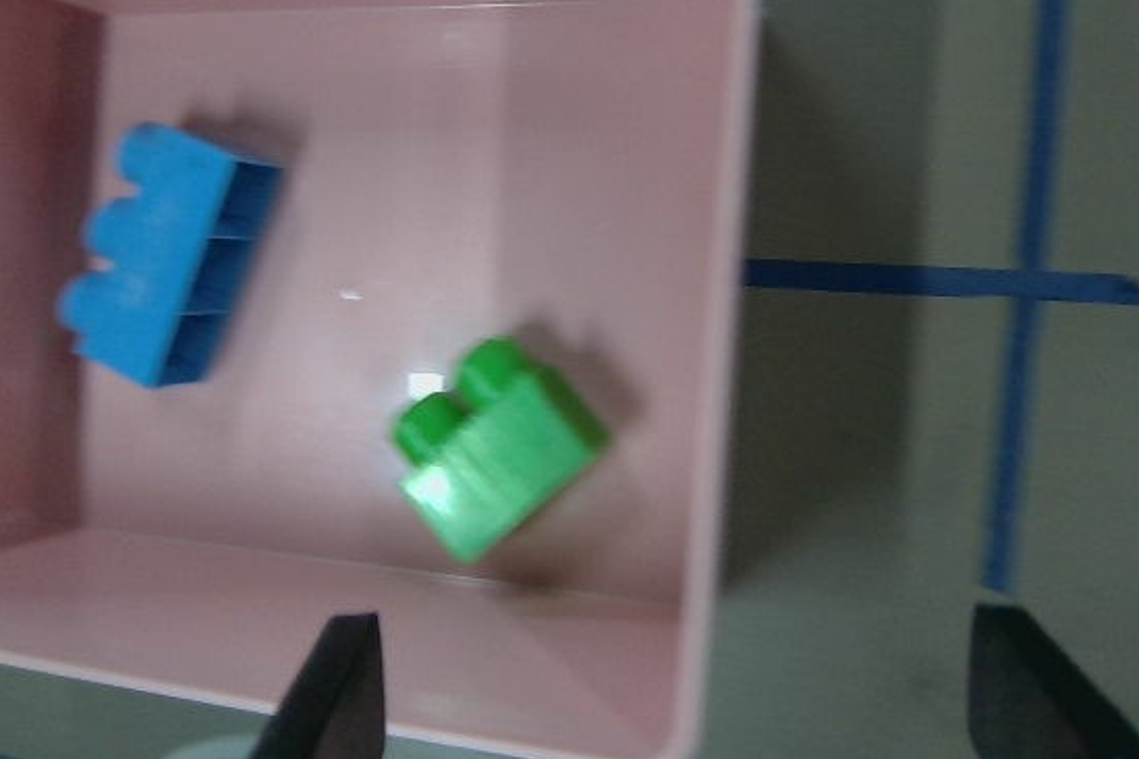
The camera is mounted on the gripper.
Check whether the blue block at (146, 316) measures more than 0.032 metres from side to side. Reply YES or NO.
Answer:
YES.
